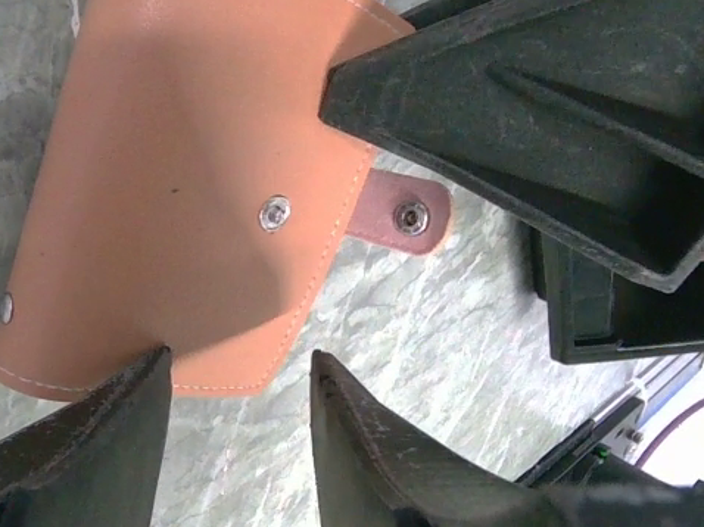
- If the gripper moves 8.4 cm in the direction it points, is it still short of the leather at pixel <221, 25>, or not?
- No
- How big is the sideways gap from the hand to the leather at pixel <221, 25>, and which way? Use cm.
- Left by 0.2 cm
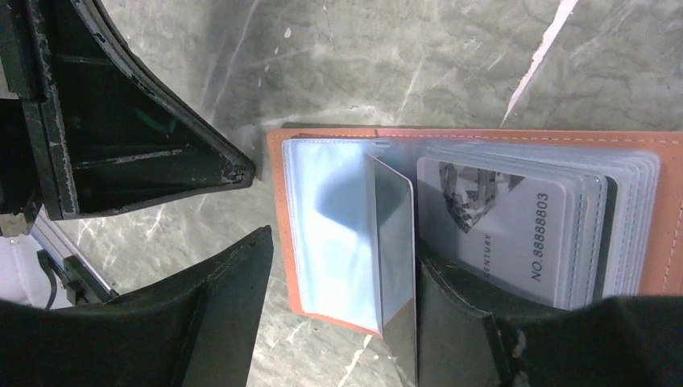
- How big is the sideways gap from the hand to the white VIP credit card at pixel <491, 213>, and which way? Use cm.
- Right by 4.8 cm
